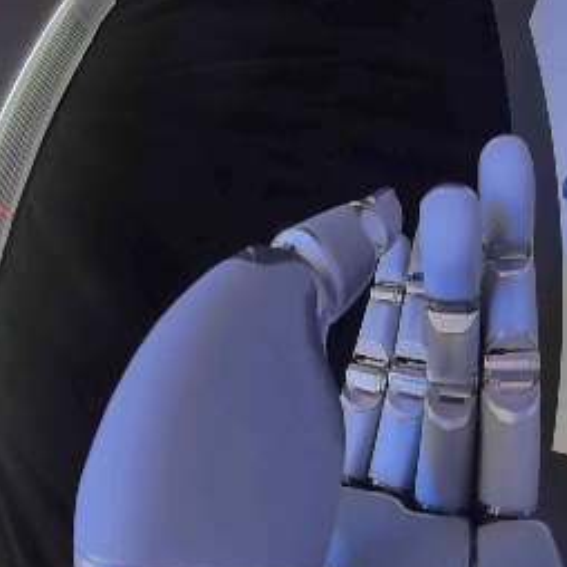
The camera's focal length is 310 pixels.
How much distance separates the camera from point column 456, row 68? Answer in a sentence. Point column 456, row 68 lies at roughly 63.6cm from the camera.
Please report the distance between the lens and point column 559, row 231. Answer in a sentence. Seen from the camera, point column 559, row 231 lies at a depth of 20.2cm.
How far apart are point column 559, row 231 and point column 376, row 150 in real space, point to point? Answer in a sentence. A straight line from point column 559, row 231 to point column 376, row 150 would be 49.1cm long.
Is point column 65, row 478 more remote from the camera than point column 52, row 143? Nope
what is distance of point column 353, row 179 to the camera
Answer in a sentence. The distance between the camera and point column 353, row 179 comes out to 64.8cm.
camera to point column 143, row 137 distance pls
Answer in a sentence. Point column 143, row 137 has a depth from the camera of 84.8cm.
